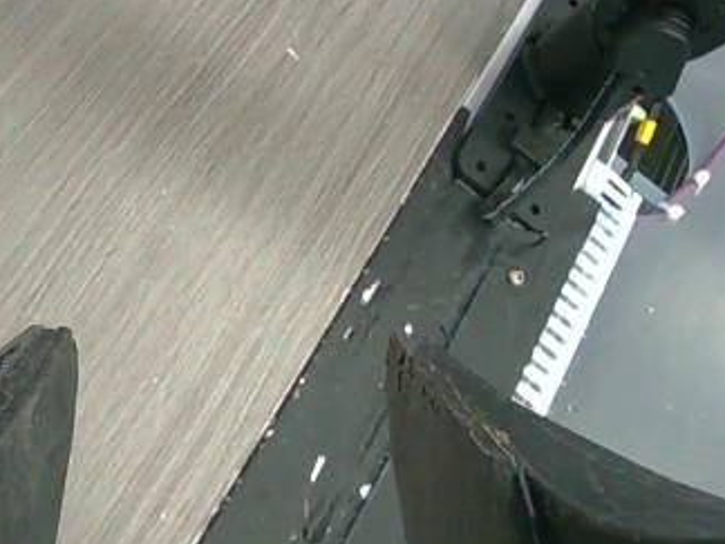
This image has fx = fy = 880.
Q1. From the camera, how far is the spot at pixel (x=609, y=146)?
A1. 22.3 inches

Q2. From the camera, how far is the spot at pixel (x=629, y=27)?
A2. 17.0 inches

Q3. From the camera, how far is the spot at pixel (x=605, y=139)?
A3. 22.3 inches

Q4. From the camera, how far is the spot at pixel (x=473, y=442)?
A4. 3.8 inches

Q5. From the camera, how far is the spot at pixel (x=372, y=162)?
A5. 19.1 inches

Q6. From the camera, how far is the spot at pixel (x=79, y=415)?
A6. 15.3 inches

